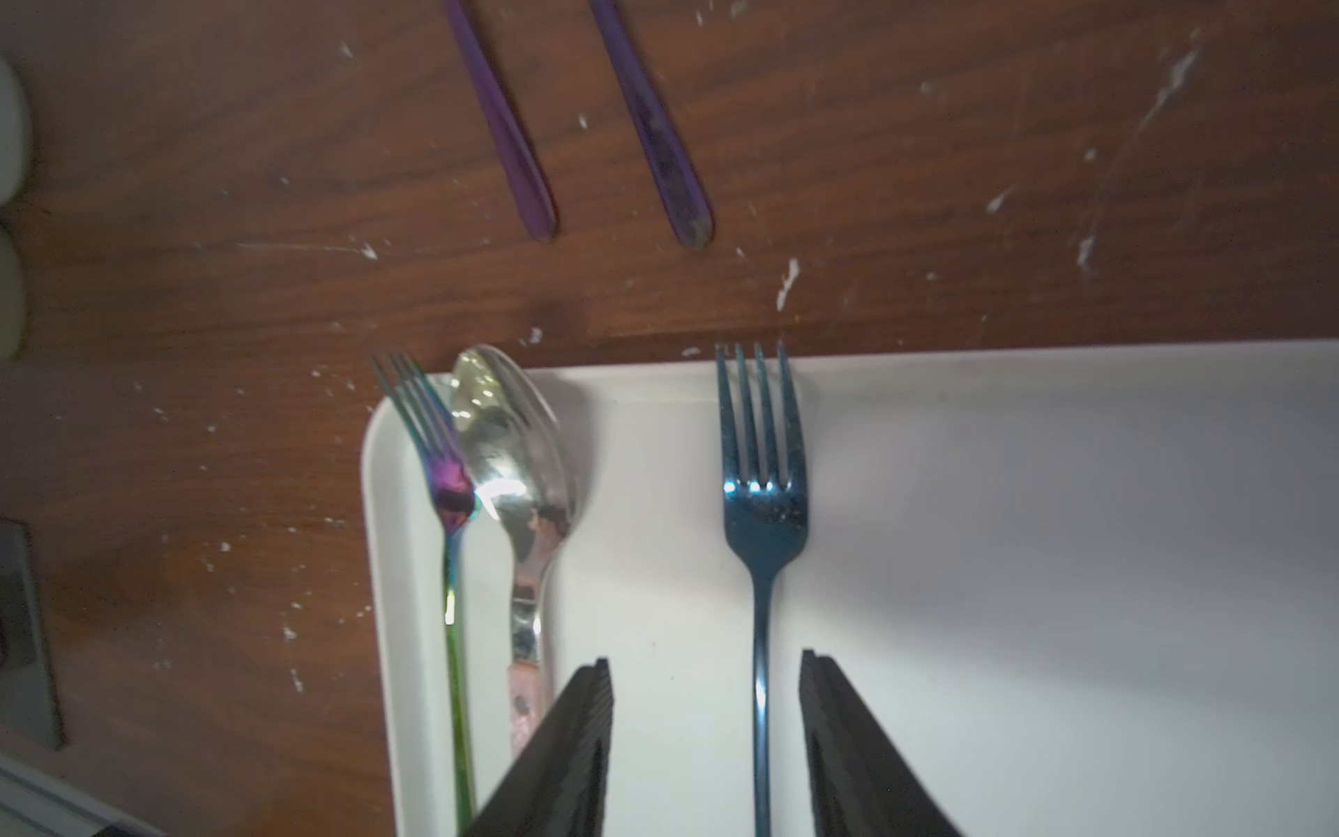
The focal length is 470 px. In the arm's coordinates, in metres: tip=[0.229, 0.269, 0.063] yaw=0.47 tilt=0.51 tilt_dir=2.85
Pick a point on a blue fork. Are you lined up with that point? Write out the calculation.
Blue fork: at (764, 489)
Where the gripper would land: (737, 589)
Offset right in the image ≈ 0.008 m
Offset up in the image ≈ 0.029 m
Image right, in the arm's axes = (cos(yaw), sin(yaw)) = (cos(0.47), sin(0.47)) = (0.892, 0.453)
Image up, in the arm's axes = (-sin(yaw), cos(yaw)) = (-0.453, 0.892)
Move = offset right · image right + offset up · image up = 0.008 · (0.892, 0.453) + 0.029 · (-0.453, 0.892) = (-0.006, 0.029) m
Goal = tip + move = (0.229, 0.269) + (-0.006, 0.029) = (0.223, 0.298) m
Distance to move = √((-0.006)² + 0.029²) = 0.030 m
Lined up (within 0.02 m)? 0.030 ≥ 0.02, so no
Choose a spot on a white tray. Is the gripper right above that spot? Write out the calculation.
White tray: at (1062, 582)
Where the gripper would land: (737, 589)
Offset right in the image ≈ 0.077 m
Offset up in the image ≈ 0.014 m
Image right, in the arm's axes = (cos(yaw), sin(yaw)) = (cos(0.47), sin(0.47)) = (0.892, 0.453)
Image up, in the arm's axes = (-sin(yaw), cos(yaw)) = (-0.453, 0.892)
Move = offset right · image right + offset up · image up = 0.077 · (0.892, 0.453) + 0.014 · (-0.453, 0.892) = (0.062, 0.047) m
Goal = tip + move = (0.229, 0.269) + (0.062, 0.047) = (0.291, 0.316) m
Distance to move = √(0.062² + 0.047²) = 0.078 m
Lined up (within 0.02 m)? 0.078 ≥ 0.02, so no
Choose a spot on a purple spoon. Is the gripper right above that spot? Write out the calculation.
Purple spoon: at (671, 169)
Where the gripper would land: (737, 589)
Offset right in the image ≈ -0.020 m
Offset up in the image ≈ 0.110 m
Image right, in the arm's axes = (cos(yaw), sin(yaw)) = (cos(0.47), sin(0.47)) = (0.892, 0.453)
Image up, in the arm's axes = (-sin(yaw), cos(yaw)) = (-0.453, 0.892)
Move = offset right · image right + offset up · image up = -0.020 · (0.892, 0.453) + 0.110 · (-0.453, 0.892) = (-0.068, 0.089) m
Goal = tip + move = (0.229, 0.269) + (-0.068, 0.089) = (0.161, 0.358) m
Distance to move = √((-0.068)² + 0.089²) = 0.112 m
Lined up (within 0.02 m)? 0.112 ≥ 0.02, so no
